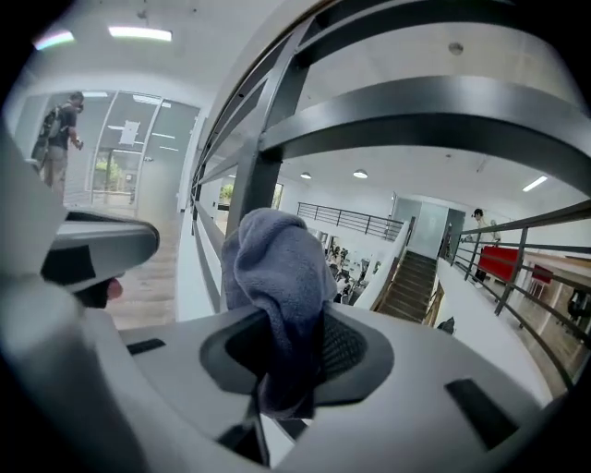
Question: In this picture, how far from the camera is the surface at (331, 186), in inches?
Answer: 299.2 inches

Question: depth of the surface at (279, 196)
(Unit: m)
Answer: 8.220 metres

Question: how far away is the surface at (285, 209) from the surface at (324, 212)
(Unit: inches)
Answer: 96.4 inches

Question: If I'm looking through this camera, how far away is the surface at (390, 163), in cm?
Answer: 495.0 centimetres

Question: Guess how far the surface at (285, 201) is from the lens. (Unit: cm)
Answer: 847.0 centimetres

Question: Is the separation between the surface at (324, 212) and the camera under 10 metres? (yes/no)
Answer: yes

